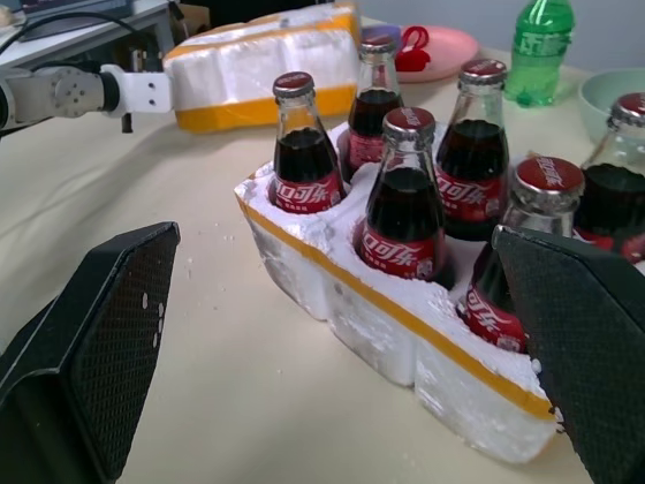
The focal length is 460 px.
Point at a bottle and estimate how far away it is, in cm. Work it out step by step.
Location: (472, 161)
Opposite edges: (439, 149), (507, 149)
Span in the image = 507 - 439 = 68 px
True span ~ 4.1 cm
Depth = focal length * true span / span in the image = 460 * 4.1 / 68 = 27.7 cm
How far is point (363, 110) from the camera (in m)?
0.36
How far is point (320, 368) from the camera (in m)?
0.33
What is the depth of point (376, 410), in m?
0.30
